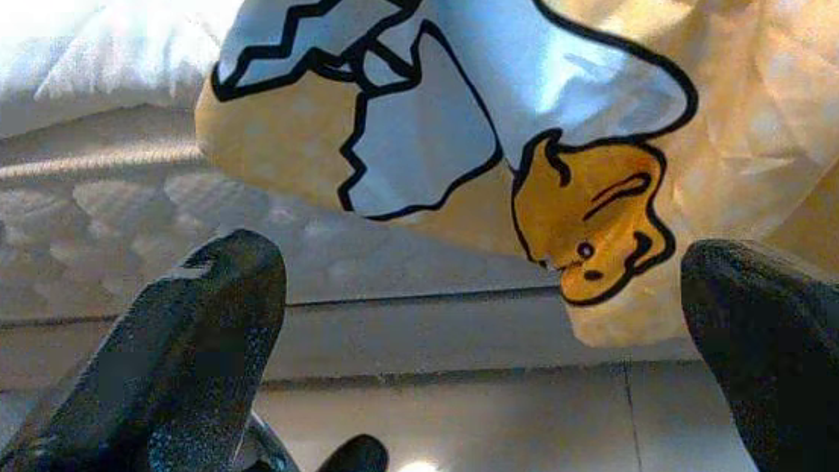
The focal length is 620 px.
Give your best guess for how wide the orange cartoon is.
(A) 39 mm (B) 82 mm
(B) 82 mm
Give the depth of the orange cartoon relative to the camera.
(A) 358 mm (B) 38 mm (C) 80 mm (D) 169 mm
(A) 358 mm
